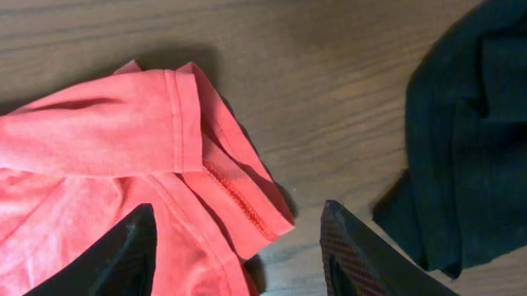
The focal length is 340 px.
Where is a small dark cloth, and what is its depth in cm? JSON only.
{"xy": [485, 197], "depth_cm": 20.0}
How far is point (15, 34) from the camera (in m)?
0.278
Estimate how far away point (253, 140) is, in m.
0.240
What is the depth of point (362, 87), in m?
0.233
